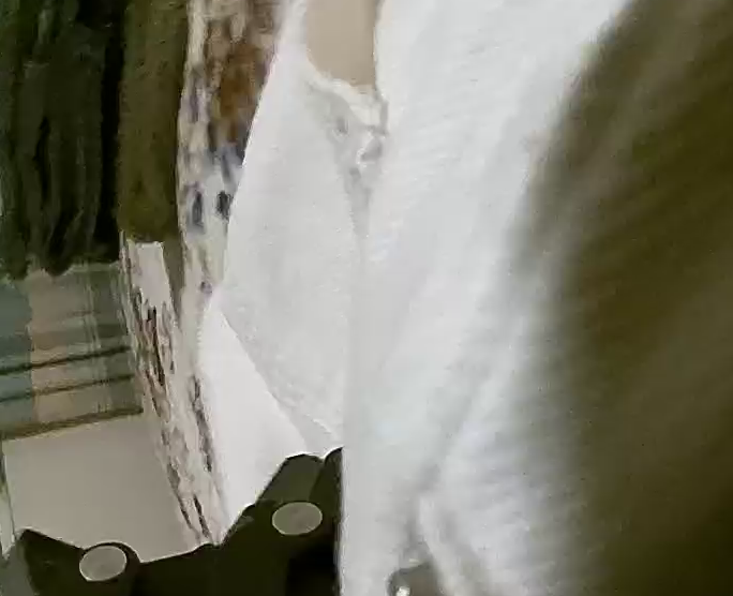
Can you tell if point 159,89 is more than 33 cm away from the camera? Reply YES or NO. Answer: YES
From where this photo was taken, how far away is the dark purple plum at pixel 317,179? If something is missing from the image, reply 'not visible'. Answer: not visible
Point to a dark garment. If something is missing from the image, reply 'not visible'. Answer: 80,54
